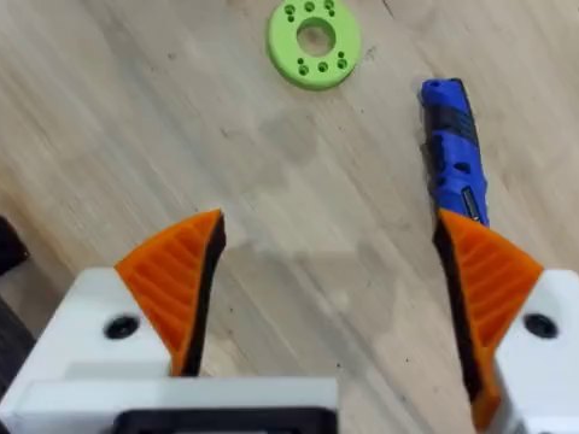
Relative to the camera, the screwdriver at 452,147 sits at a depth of 40 cm.
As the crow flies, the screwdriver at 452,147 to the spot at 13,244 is 39 cm.
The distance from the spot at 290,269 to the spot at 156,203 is 14 cm.
